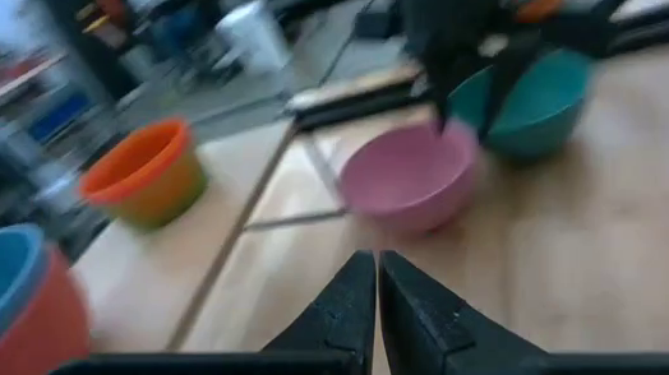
Along the camera's depth axis, the red bowl @ (46, 338) relative to the round pink plastic bowl @ (406, 176) is closer.
To reach the round pink plastic bowl @ (406, 176), the red bowl @ (46, 338) would have to move horizontally in the image, toward the right.
The red bowl @ (46, 338) is the target; the vertical direction the teal bowl @ (526, 133) needs to travel in the image is down.
Answer: to be horizontally centred in the photo, the teal bowl @ (526, 133) moves left.
toward the red bowl @ (46, 338), the camera-relative depth direction for the teal bowl @ (526, 133): closer
For the round pink plastic bowl @ (406, 176) versus the red bowl @ (46, 338) in the camera frame, the vertical direction is up.
